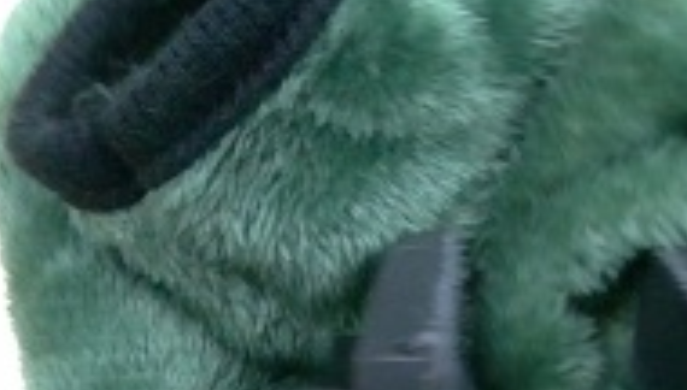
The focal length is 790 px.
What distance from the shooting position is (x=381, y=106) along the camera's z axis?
0.308 feet

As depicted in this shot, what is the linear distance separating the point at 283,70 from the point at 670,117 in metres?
0.045

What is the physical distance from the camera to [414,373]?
0.070m

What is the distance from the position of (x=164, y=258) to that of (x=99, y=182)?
0.44 inches

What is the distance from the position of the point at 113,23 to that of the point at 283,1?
0.024 metres

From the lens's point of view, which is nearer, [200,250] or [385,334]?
[385,334]

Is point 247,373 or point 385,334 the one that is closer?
point 385,334

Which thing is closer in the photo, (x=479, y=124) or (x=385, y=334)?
(x=385, y=334)

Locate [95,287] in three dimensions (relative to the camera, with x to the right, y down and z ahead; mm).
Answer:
(-29, 11, 100)

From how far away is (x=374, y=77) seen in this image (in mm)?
93

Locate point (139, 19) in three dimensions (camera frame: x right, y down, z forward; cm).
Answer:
(-2.4, -2.1, 10.2)

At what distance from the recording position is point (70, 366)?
0.100 meters

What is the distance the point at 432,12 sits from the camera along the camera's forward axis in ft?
0.312

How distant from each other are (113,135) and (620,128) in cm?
5.7

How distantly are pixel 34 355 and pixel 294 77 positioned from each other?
47 millimetres

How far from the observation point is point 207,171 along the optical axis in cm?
9.4

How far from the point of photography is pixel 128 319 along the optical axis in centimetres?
10.0

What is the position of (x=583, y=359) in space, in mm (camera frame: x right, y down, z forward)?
(27, 19, 85)

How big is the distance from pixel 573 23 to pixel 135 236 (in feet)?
0.193

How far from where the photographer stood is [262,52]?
0.091 meters

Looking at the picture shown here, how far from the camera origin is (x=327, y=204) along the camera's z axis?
9.5 centimetres
